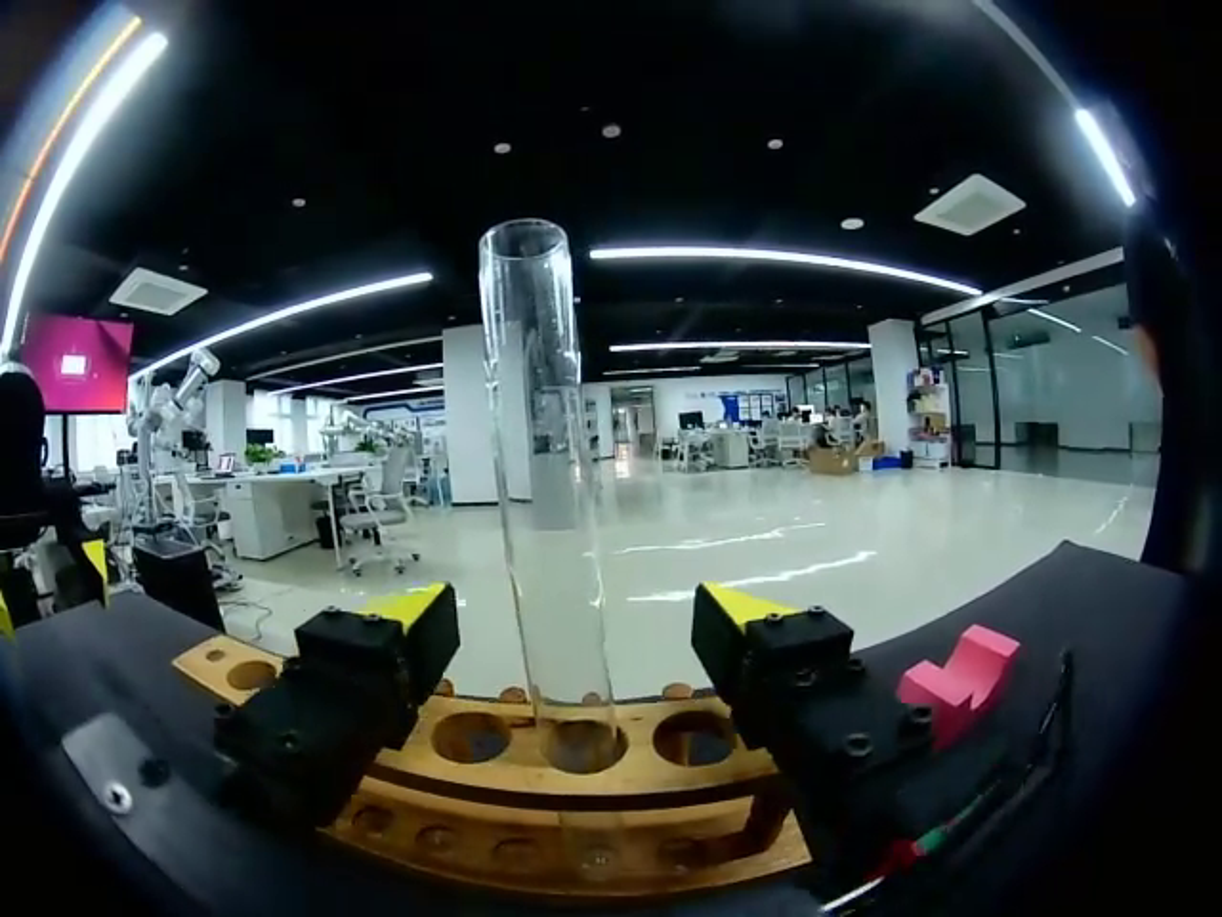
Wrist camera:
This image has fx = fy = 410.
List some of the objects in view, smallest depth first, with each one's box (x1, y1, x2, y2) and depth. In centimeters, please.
- white office chair: [338, 445, 420, 575], 268.6 cm
- white desk: [187, 466, 370, 569], 271.1 cm
- green potted plant: [244, 443, 284, 474], 306.4 cm
- cardboard box: [808, 447, 857, 476], 519.8 cm
- white office chair: [777, 422, 808, 468], 587.1 cm
- white office chair: [678, 430, 714, 472], 603.4 cm
- white desk: [708, 428, 750, 468], 605.9 cm
- white office chair: [748, 430, 779, 468], 606.1 cm

